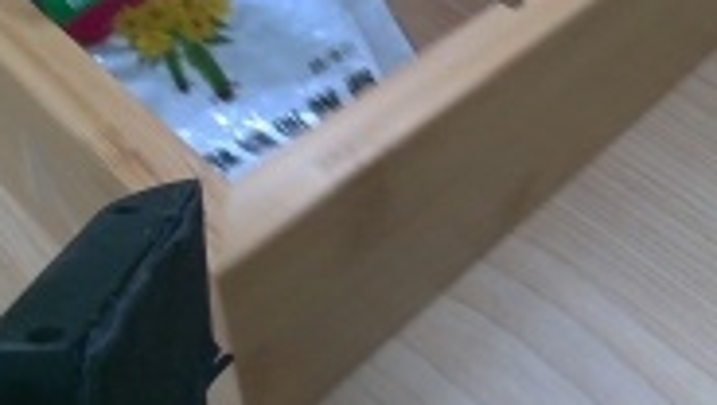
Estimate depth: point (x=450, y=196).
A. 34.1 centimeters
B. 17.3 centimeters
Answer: B.
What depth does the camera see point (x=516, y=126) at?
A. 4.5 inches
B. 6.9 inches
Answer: B.
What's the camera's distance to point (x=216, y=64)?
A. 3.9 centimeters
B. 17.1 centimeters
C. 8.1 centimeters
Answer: B.
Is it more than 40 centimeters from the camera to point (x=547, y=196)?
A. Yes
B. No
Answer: B.
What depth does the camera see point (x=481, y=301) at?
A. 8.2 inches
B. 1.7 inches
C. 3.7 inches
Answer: A.
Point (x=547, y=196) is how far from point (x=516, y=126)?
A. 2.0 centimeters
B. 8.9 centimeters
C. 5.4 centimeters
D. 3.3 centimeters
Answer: C.
